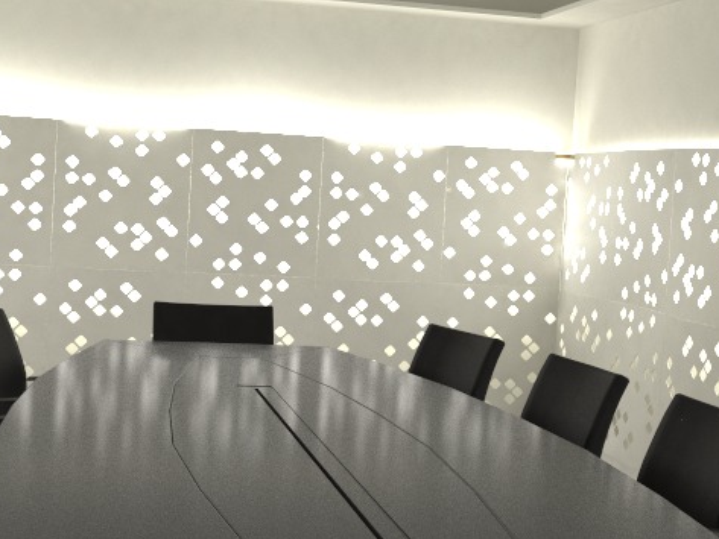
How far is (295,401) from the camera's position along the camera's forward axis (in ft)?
10.8

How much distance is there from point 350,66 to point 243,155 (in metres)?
0.66

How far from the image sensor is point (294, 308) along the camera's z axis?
6.21 m

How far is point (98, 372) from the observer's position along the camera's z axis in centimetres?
357

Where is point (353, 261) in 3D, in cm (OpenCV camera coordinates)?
(-3, -4, 623)

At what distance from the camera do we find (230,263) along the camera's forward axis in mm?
6276

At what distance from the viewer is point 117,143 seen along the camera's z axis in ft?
20.1

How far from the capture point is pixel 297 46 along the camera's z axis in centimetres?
627

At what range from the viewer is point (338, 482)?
2.42m

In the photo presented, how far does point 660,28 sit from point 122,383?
10.4ft

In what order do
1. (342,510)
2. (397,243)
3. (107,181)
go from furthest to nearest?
(397,243) > (107,181) > (342,510)

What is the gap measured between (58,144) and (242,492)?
393 centimetres

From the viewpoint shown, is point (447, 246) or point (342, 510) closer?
point (342, 510)

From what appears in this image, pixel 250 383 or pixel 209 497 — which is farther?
pixel 250 383

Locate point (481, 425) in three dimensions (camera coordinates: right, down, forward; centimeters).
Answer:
(28, 36, 308)

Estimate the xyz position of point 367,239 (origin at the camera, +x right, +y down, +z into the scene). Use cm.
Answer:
(4, -14, 624)

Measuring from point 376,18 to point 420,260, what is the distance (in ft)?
3.80

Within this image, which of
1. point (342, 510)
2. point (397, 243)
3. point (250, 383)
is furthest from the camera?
point (397, 243)

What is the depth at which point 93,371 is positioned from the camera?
359 centimetres

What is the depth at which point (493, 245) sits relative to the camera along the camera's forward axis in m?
6.39

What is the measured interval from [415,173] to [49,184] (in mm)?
1666

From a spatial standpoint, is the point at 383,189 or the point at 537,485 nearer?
the point at 537,485

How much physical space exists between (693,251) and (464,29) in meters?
1.89
